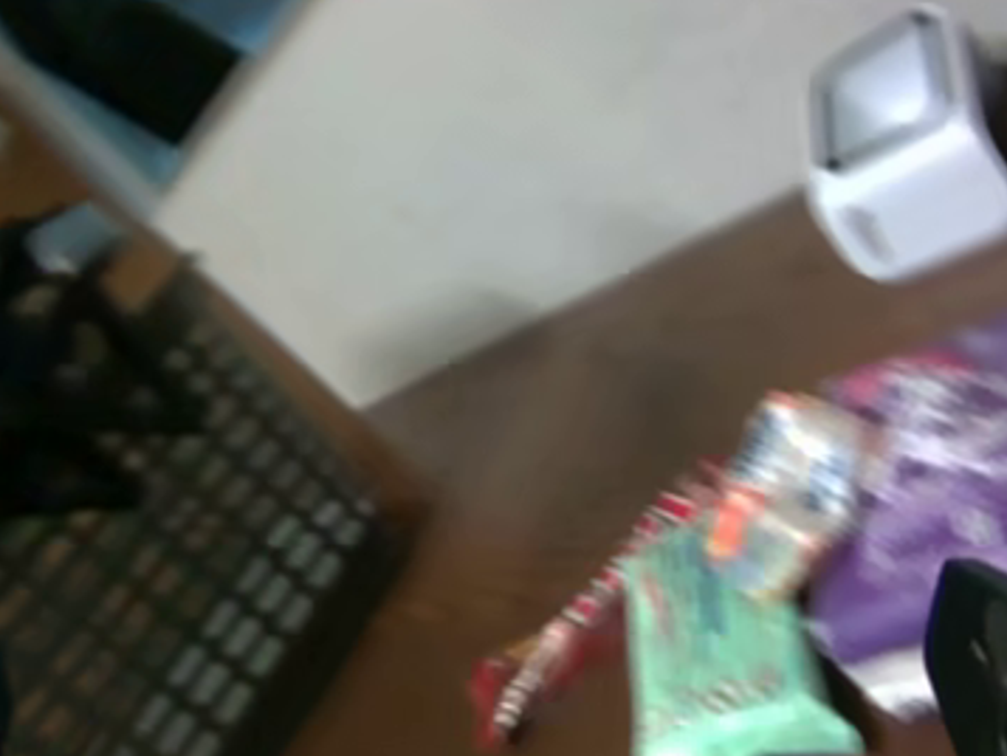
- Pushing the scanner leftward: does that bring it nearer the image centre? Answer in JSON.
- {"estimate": "yes"}
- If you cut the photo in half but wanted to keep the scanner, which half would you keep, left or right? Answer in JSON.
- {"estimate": "right"}
